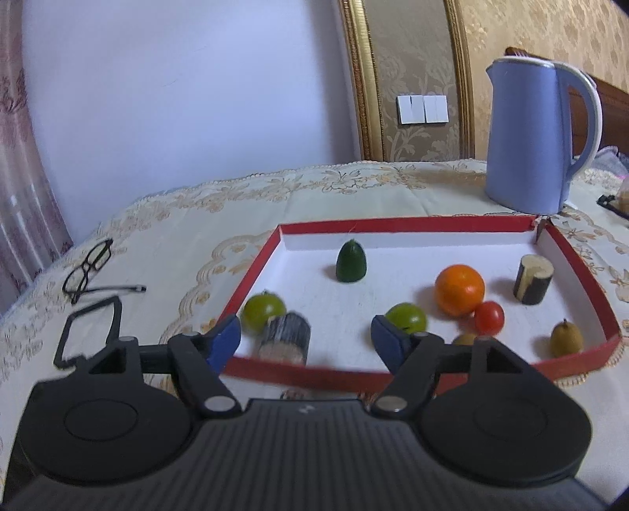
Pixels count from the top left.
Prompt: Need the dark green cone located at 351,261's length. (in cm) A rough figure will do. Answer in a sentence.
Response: The estimate for the length of the dark green cone located at 351,261 is 4 cm.

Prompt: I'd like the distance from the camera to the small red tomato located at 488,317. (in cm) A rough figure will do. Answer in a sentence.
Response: From the lens, the small red tomato located at 488,317 is about 18 cm away.

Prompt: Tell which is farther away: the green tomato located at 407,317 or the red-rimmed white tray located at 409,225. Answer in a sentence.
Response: Of the pair the green tomato located at 407,317 and the red-rimmed white tray located at 409,225, the one farther out is the red-rimmed white tray.

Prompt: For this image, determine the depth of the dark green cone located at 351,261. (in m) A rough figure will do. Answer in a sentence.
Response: From the viewpoint of this photo, the dark green cone located at 351,261 is 0.27 m away.

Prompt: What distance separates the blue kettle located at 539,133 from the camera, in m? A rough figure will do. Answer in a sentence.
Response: Relative to the camera, the blue kettle located at 539,133 sits at a depth of 0.29 m.

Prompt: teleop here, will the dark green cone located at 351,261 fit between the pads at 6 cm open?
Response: yes

